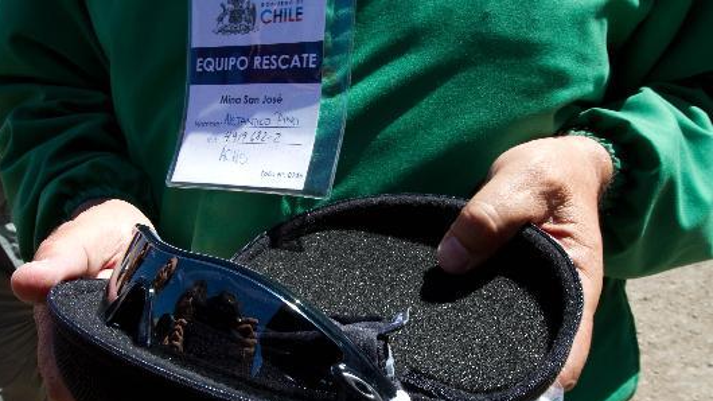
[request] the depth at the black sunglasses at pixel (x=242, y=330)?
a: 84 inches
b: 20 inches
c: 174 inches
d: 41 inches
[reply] b
